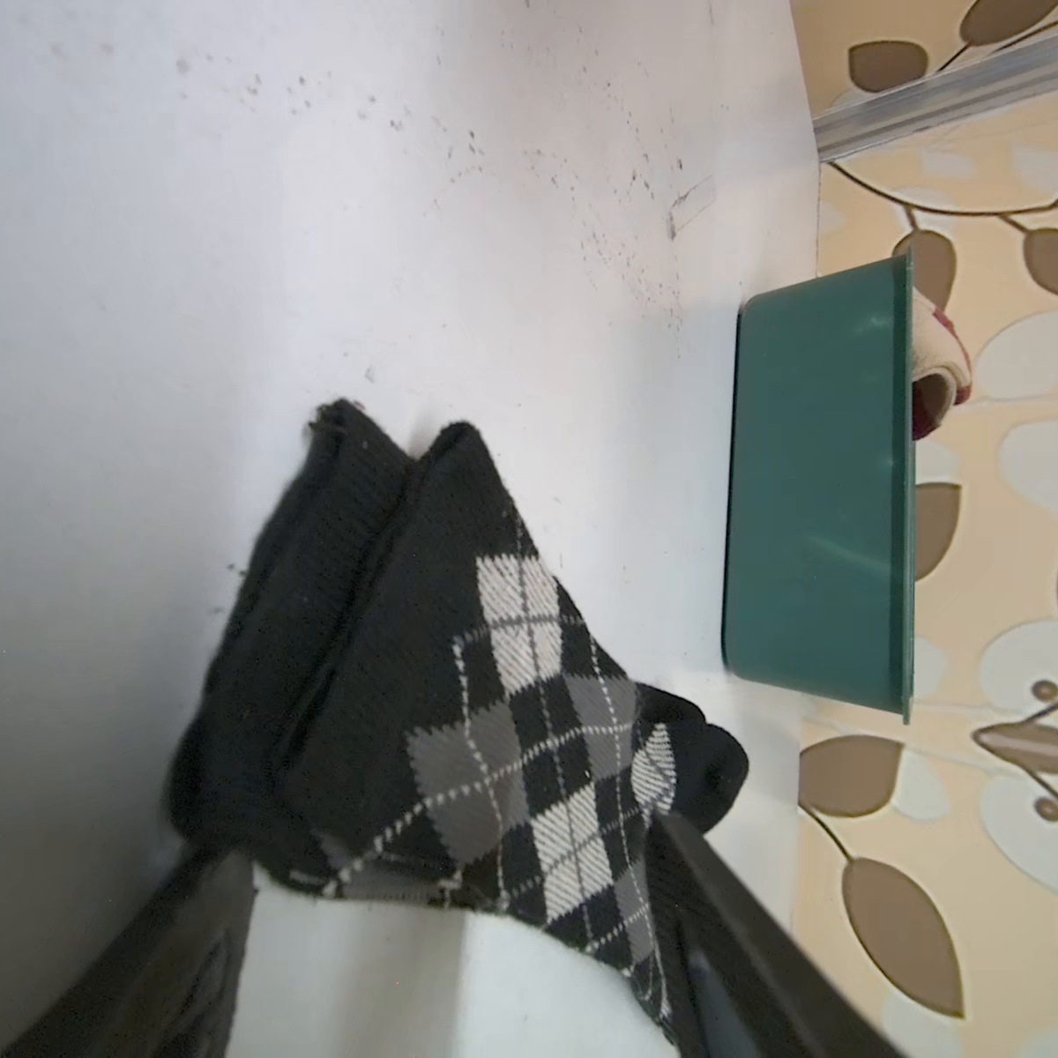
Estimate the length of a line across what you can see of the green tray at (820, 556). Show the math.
Physical span ≈ 21.1 cm
Edges: (817, 695), (824, 276)
Span in the image = √((824 − 817)² + (695 − 276)²) = 419 px
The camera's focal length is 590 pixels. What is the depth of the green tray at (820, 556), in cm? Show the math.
Depth = focal length × physical span ÷ span in the image = 590 × 21.1 ÷ 419 = 29.7 cm
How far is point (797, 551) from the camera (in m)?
0.313
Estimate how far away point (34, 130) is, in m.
0.073
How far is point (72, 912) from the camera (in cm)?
7.8
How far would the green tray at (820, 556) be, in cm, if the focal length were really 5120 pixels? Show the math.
Depth = focal length × physical span ÷ span in the image = 5120 × 21.1 ÷ 419 = 257.8 cm
